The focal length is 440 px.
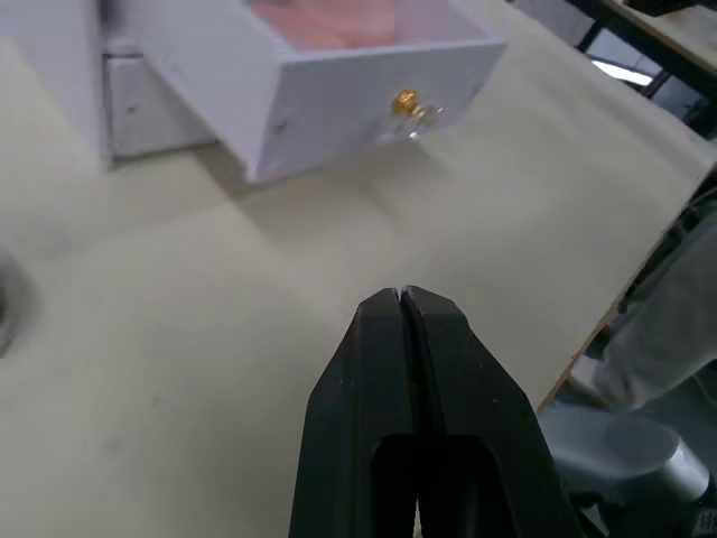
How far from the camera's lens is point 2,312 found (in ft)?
0.550

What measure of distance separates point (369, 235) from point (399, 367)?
0.203 metres

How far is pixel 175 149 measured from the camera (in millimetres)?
256

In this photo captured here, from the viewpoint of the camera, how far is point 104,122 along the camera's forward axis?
204 millimetres

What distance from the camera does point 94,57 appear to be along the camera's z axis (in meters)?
0.181

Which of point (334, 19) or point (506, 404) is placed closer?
point (506, 404)

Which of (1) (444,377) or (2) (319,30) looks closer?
(1) (444,377)

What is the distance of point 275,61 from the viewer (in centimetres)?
13.5

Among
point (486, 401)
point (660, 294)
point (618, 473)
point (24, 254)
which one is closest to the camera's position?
point (486, 401)

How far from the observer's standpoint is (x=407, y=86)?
0.603 ft

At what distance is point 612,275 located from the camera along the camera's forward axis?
13.30 inches

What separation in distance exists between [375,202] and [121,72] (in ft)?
0.521

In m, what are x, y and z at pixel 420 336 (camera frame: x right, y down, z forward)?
(0.011, 0.012, 0.074)

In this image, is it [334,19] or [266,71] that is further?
[334,19]

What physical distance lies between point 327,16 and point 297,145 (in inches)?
4.05

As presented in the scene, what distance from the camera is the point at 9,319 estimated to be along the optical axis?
0.551 feet

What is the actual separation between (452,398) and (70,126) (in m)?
0.265

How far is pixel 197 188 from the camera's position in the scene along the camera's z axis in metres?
0.245

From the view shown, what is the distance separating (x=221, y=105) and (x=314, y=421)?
0.444 ft

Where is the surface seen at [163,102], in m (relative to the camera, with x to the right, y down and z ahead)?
(-0.095, -0.079, 0.214)

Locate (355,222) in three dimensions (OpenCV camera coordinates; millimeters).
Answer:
(-1, -26, 271)

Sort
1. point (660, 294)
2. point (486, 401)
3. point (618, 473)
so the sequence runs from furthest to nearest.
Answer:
1. point (660, 294)
2. point (618, 473)
3. point (486, 401)
